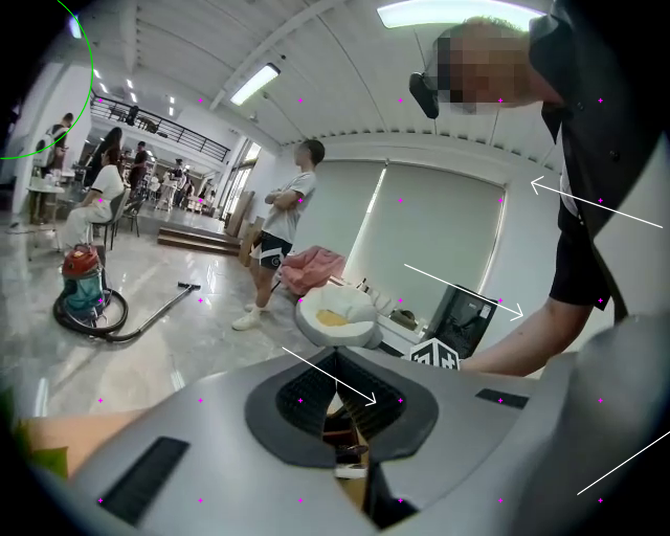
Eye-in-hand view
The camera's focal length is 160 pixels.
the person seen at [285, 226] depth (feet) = 4.2
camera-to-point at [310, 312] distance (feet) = 5.5
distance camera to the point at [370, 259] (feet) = 7.4
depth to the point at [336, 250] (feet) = 8.4
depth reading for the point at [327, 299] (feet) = 6.3
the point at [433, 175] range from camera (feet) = 6.0
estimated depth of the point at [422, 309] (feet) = 5.9
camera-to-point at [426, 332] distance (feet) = 4.8
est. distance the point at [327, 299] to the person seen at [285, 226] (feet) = 3.4
